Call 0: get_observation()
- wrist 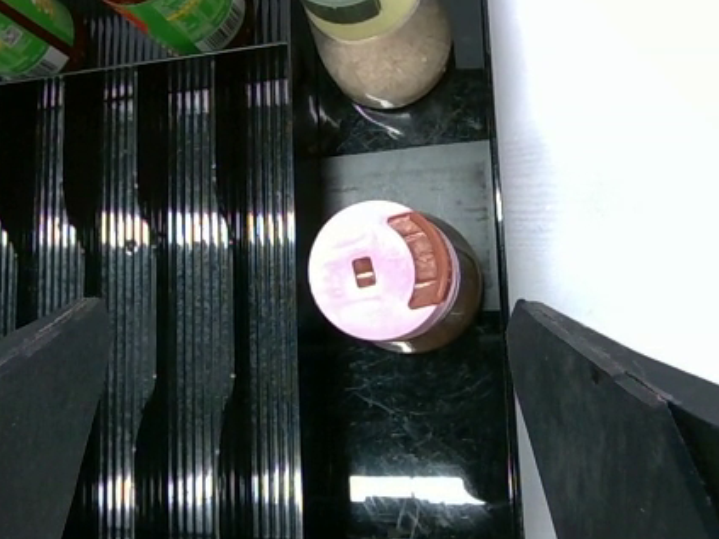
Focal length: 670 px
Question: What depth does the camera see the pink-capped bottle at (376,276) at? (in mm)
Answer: 221 mm

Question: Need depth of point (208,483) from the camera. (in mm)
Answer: 335 mm

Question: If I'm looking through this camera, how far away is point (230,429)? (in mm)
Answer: 335 mm

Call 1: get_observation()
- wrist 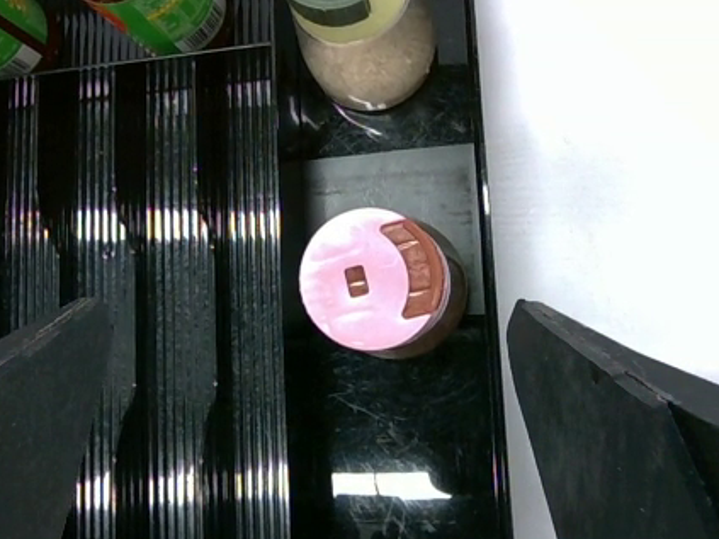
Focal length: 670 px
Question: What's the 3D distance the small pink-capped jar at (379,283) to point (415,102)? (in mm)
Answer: 141 mm

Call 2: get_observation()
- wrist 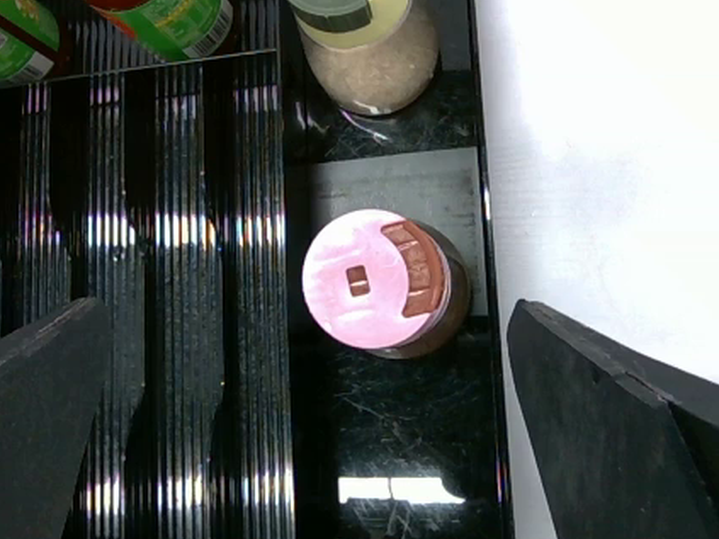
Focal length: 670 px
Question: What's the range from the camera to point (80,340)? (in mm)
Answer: 130 mm

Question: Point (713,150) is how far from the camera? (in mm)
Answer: 312 mm

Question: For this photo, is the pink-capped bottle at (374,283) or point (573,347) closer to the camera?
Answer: Point (573,347)

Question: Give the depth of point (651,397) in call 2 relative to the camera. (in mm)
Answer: 92 mm

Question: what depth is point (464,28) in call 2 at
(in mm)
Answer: 329 mm

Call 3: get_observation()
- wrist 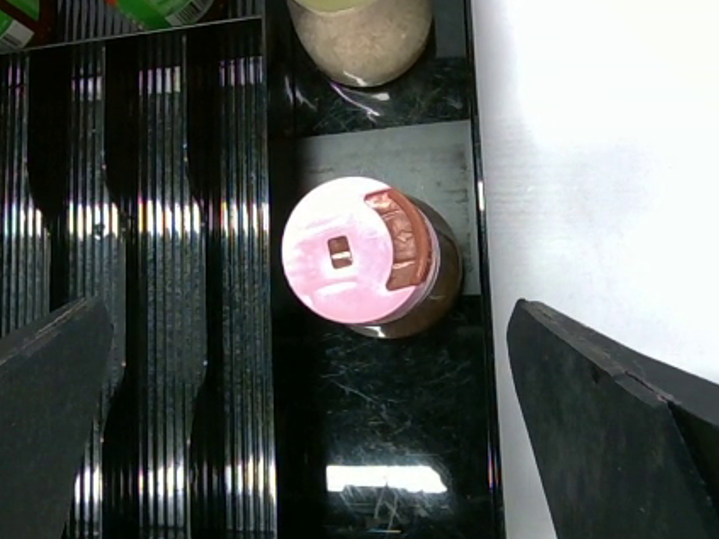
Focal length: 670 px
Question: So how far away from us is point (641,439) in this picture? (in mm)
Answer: 93 mm

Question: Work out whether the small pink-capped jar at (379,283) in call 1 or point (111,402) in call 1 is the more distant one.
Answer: Point (111,402) in call 1

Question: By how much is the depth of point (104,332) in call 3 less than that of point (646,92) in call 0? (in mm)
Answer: 168 mm

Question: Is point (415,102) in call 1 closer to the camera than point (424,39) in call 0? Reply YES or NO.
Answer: NO

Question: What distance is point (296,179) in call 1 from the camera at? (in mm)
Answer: 320 mm

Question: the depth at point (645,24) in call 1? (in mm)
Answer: 315 mm

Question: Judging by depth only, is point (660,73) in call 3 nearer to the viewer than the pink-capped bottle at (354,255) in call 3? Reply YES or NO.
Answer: NO

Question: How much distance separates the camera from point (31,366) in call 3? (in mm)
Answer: 107 mm

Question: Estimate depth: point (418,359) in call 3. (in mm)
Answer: 309 mm

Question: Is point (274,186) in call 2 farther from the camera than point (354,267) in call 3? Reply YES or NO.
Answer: YES

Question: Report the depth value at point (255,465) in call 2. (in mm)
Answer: 330 mm

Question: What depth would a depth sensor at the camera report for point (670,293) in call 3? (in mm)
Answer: 298 mm

